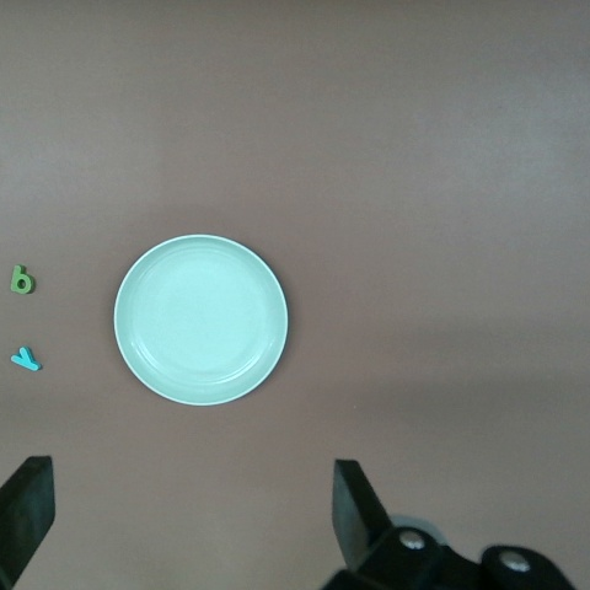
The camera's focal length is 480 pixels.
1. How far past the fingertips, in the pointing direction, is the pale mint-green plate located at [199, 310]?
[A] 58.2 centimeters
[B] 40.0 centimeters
B
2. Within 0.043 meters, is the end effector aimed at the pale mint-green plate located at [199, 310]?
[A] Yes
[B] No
A
